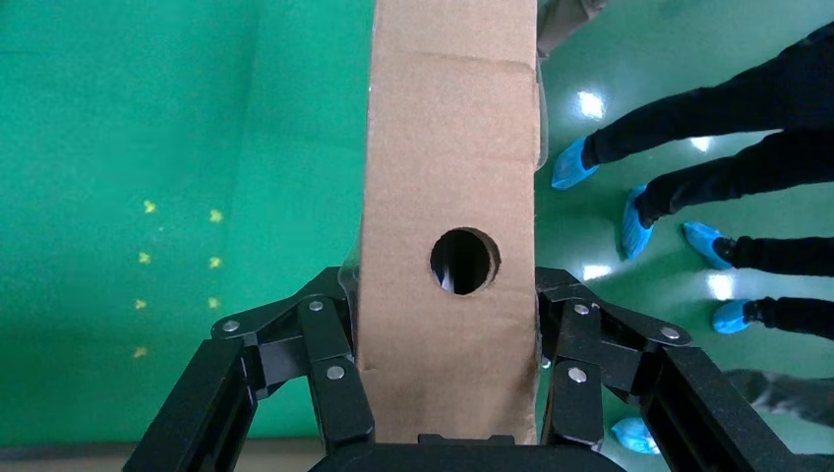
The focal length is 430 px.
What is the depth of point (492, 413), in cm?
11.7
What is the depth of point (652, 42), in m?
1.840
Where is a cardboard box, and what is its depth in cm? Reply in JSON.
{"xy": [446, 358], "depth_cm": 11.6}
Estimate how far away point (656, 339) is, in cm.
10.5
